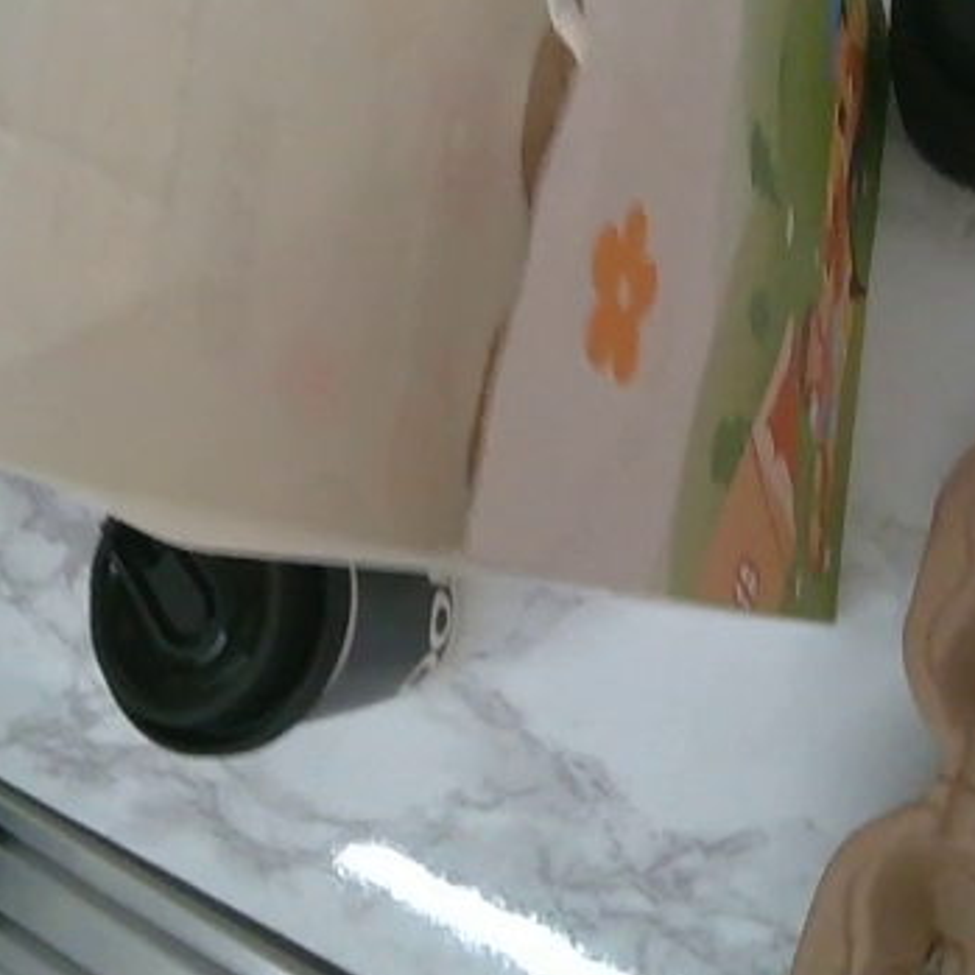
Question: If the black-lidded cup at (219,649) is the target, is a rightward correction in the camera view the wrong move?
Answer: yes

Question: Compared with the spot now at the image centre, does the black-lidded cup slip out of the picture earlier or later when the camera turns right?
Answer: earlier

